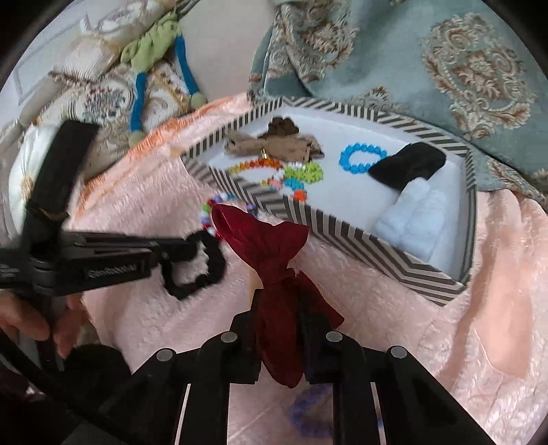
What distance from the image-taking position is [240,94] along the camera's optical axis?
518mm

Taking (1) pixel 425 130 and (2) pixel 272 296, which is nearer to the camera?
(2) pixel 272 296

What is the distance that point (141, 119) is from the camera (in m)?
0.518

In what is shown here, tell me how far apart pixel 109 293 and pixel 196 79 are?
809 mm

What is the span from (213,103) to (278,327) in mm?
634

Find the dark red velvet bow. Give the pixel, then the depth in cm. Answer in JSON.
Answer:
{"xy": [271, 240], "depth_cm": 12.7}

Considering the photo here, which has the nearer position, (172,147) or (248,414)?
(248,414)

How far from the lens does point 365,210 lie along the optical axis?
0.183 meters

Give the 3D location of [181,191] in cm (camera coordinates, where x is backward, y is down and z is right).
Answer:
(-25.9, -7.0, -12.8)

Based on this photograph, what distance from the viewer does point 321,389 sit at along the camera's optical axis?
0.341 ft

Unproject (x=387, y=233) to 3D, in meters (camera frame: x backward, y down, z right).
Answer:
(-0.135, -0.007, 0.079)

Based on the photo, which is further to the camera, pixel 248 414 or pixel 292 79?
pixel 292 79

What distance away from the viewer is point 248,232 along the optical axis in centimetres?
12.6

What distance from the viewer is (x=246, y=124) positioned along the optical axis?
0.304 m

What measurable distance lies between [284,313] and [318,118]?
33.4cm

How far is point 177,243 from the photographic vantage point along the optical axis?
0.562 ft

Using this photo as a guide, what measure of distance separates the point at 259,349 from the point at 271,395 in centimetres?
6.1

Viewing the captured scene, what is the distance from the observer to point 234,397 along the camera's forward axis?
108 mm
